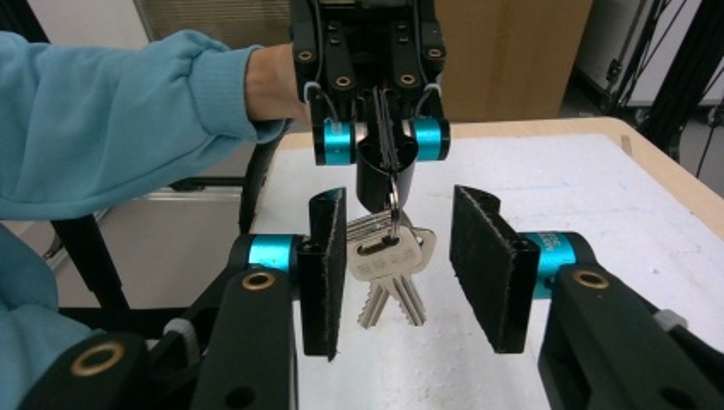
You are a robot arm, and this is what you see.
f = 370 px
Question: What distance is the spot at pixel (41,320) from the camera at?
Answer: ~37.0cm

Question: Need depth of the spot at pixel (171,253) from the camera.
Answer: ~132.3cm

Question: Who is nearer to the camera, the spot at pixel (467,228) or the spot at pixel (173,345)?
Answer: the spot at pixel (173,345)

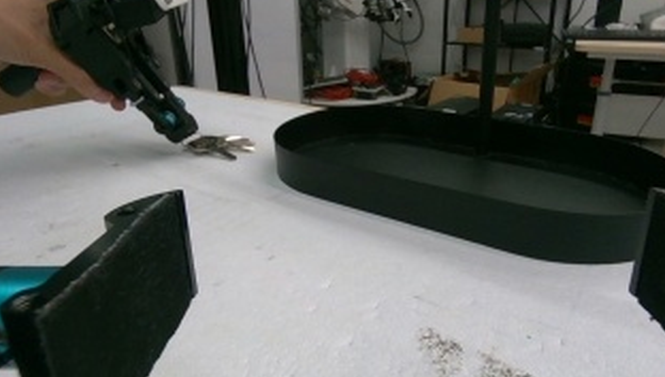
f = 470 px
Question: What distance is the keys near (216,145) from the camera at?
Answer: ~44.2cm

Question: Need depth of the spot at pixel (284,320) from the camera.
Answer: ~21.0cm

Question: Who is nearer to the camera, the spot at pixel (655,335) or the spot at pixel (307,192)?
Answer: the spot at pixel (655,335)

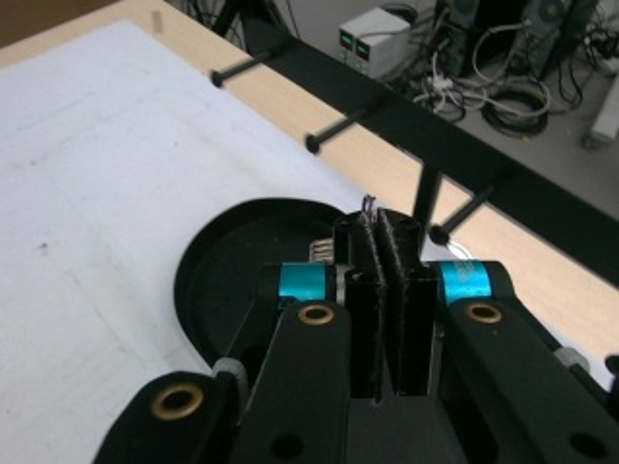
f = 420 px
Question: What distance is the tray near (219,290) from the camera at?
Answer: ~34.9cm

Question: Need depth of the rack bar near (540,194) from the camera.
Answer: ~15.3cm

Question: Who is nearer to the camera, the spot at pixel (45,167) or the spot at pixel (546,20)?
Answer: the spot at pixel (45,167)

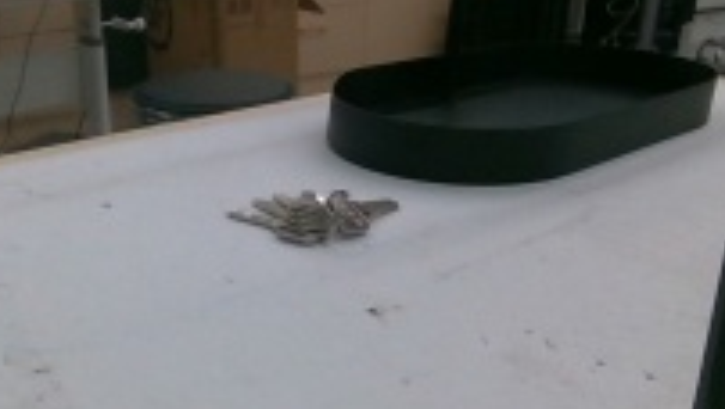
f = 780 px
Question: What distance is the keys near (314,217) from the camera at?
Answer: ~35.6cm

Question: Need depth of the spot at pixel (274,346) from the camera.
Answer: ~25.3cm

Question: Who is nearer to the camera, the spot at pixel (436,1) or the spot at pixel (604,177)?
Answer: the spot at pixel (604,177)

